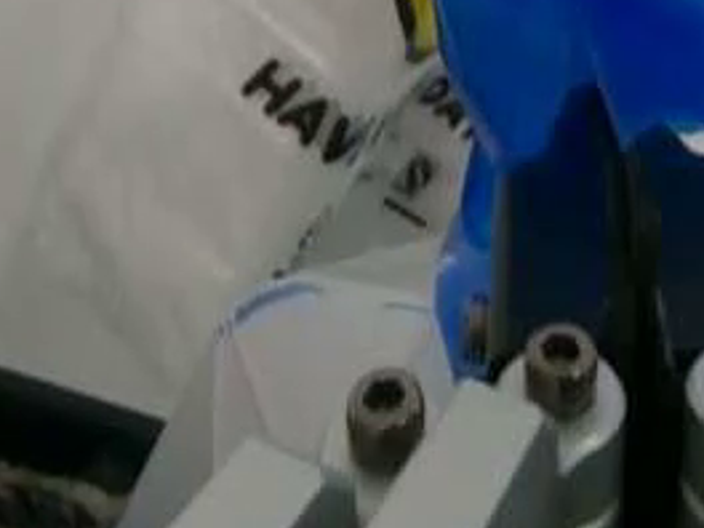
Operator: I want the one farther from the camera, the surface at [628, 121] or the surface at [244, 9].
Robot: surface at [244, 9]
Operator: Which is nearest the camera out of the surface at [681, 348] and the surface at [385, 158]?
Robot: surface at [681, 348]
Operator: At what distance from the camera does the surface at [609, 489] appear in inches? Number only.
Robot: 3
